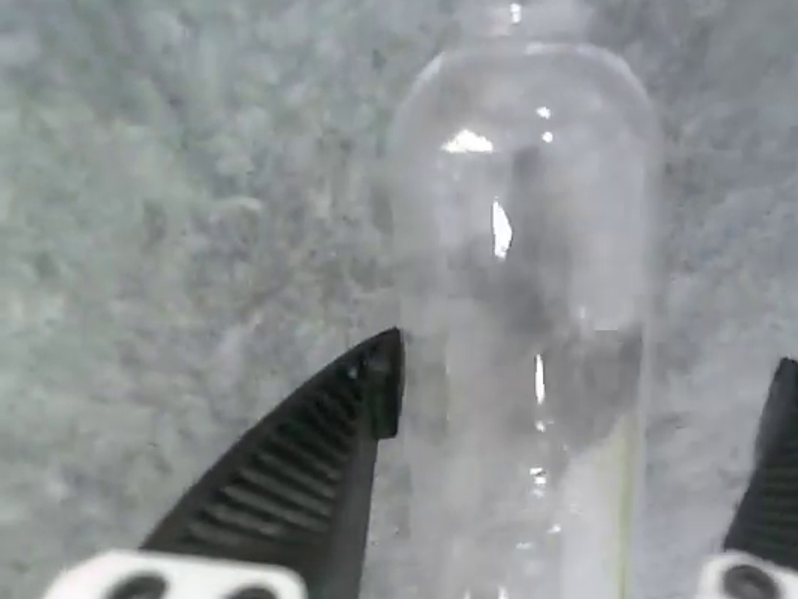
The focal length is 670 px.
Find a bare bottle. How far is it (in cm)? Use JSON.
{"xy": [519, 186], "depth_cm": 11.8}
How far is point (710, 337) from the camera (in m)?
0.14
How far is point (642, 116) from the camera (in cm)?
12.5
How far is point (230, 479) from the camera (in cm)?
9.1
